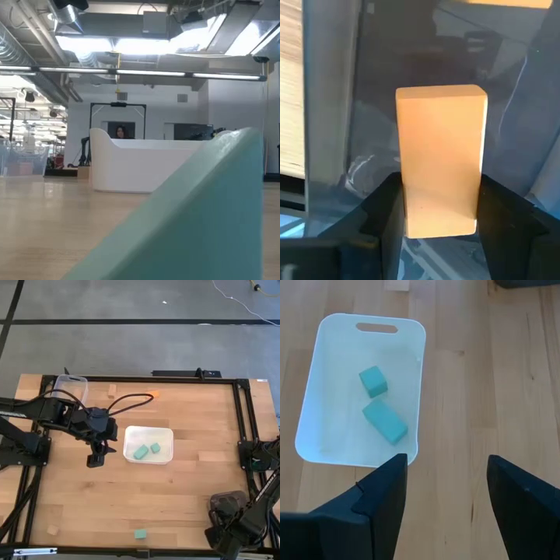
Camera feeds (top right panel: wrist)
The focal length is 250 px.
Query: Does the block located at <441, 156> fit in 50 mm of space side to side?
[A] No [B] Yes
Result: B
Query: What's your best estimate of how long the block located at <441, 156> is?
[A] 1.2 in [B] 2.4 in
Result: B
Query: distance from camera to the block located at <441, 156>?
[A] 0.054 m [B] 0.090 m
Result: B
